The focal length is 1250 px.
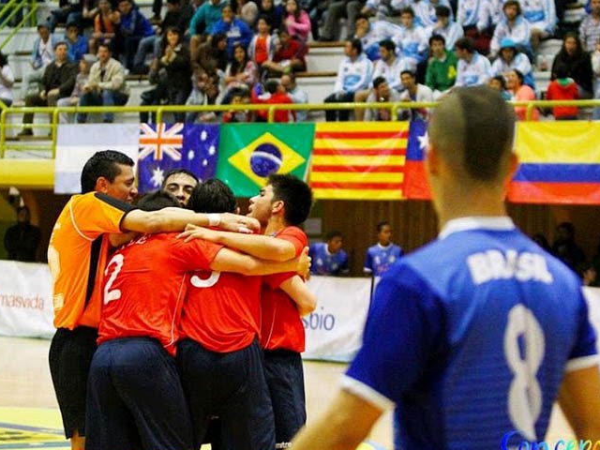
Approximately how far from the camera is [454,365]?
2.61m

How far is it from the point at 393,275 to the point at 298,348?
3.82 metres

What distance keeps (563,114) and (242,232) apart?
12269mm

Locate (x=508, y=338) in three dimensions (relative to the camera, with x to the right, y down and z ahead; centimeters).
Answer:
(44, 24, 265)

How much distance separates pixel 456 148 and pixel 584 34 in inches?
658

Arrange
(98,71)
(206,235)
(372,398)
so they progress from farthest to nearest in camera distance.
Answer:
(98,71)
(206,235)
(372,398)

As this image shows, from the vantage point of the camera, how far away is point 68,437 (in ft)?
21.1

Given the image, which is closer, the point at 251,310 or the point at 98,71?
the point at 251,310

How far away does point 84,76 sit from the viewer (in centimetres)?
2195

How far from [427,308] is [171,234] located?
334 centimetres

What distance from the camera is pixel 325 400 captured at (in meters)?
12.8

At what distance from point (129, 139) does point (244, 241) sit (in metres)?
14.0

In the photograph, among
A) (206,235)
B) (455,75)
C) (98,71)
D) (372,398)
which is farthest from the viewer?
(98,71)

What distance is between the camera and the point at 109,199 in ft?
19.4

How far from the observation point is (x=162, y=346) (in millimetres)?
5649

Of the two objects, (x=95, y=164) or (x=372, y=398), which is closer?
(x=372, y=398)

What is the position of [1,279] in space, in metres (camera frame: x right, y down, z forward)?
(-4.76, 0.87, 19.95)

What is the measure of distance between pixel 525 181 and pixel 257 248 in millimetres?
11300

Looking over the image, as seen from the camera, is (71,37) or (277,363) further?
(71,37)

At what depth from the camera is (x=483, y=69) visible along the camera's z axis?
709 inches

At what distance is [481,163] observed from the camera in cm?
268

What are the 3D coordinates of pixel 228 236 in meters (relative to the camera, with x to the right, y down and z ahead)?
(-0.33, 0.05, 5.70)

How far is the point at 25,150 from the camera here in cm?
2182
